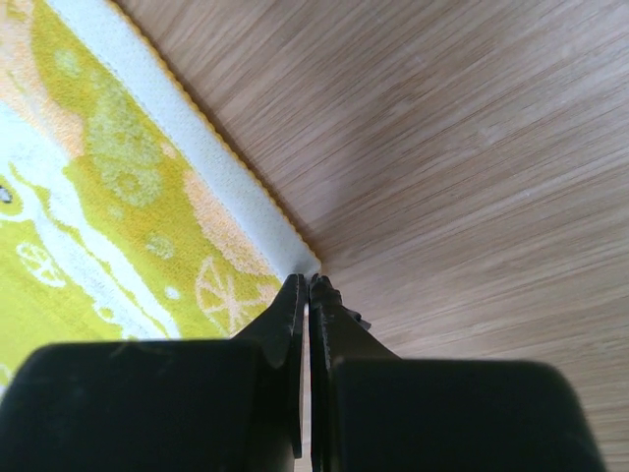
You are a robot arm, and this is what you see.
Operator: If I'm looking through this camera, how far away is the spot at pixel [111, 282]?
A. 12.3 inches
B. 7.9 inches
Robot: B
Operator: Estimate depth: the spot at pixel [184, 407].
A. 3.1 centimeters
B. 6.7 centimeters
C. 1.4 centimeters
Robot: A
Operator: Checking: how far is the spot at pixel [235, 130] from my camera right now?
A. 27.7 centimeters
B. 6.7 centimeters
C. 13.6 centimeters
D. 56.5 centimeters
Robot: C
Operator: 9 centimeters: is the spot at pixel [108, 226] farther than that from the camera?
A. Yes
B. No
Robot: A
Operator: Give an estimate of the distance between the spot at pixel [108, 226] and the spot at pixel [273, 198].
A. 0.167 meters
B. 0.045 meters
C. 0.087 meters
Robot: C
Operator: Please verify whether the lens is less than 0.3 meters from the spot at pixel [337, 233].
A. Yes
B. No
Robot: A
